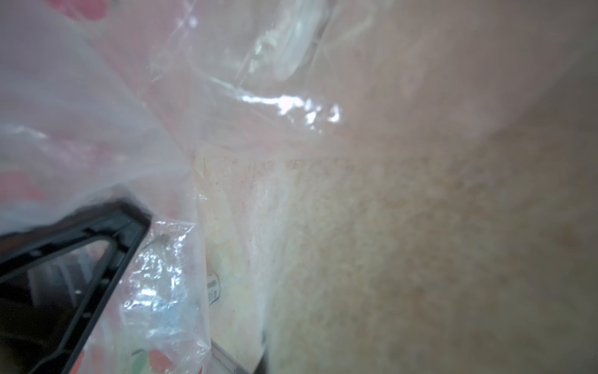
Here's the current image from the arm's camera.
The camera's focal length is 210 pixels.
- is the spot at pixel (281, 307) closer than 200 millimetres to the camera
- Yes.
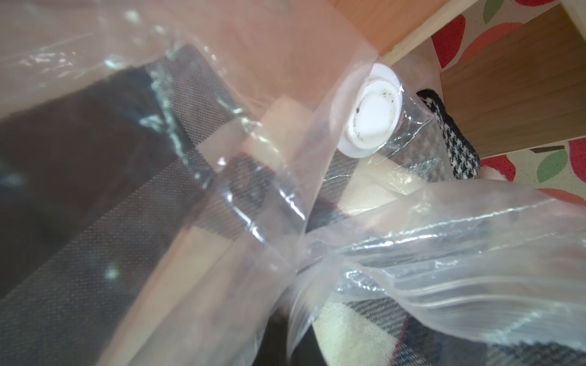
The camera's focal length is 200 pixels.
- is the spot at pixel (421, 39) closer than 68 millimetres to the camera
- No.
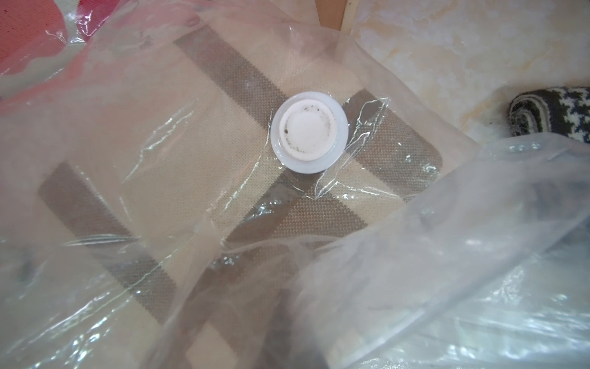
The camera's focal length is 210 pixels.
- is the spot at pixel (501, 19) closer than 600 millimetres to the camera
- Yes.
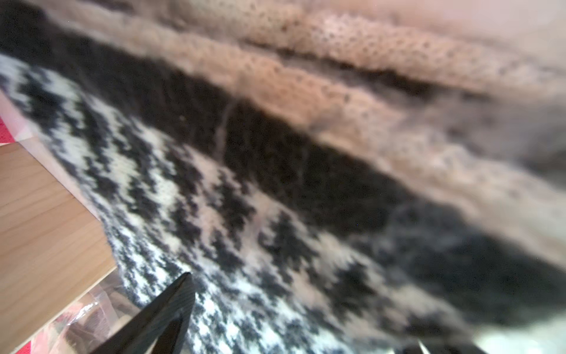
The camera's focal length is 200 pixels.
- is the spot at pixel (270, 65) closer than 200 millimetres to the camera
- Yes.
